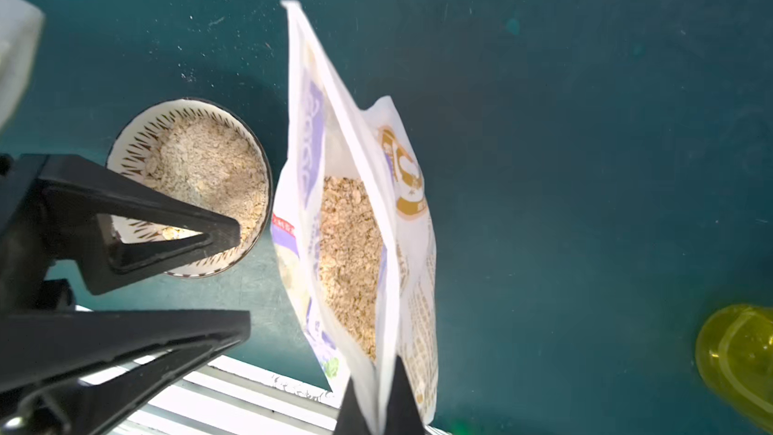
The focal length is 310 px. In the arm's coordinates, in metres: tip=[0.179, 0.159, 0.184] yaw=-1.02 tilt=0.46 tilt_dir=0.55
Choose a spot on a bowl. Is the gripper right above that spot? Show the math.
Bowl: pixel (135, 144)
Going straight down, the gripper lands at: (366, 270)
Offset right in the picture ≈ -0.164 m
Offset up in the picture ≈ 0.092 m
Picture right, in the arm's axes = (cos(yaw), sin(yaw)) = (cos(-1.02), sin(-1.02)) = (0.523, -0.852)
Picture up, in the arm's axes = (-sin(yaw), cos(yaw)) = (0.852, 0.523)
Move = offset right × picture right + offset up × picture up = -0.164 × (0.523, -0.852) + 0.092 × (0.852, 0.523) = (-0.007, 0.188) m
Target = tip + move = (0.179, 0.159) + (-0.007, 0.188) = (0.172, 0.347) m
Length of the move = √((-0.007)² + 0.188²) = 0.188 m
Lined up (within 0.02 m)? 0.188 ≥ 0.02, so no
